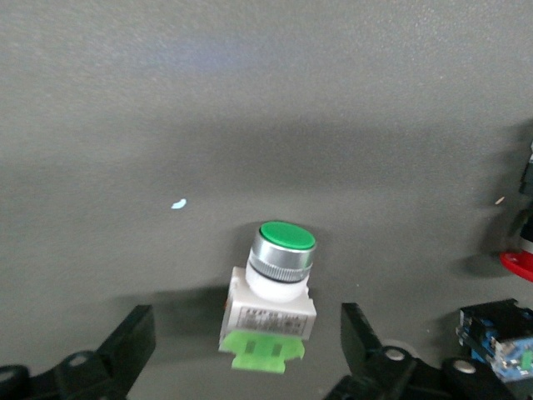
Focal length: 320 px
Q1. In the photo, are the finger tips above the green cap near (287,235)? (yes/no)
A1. No

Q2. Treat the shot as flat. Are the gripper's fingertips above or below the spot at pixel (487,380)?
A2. Above

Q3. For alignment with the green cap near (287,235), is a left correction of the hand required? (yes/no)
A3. No

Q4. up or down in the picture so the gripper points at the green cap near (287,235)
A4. up

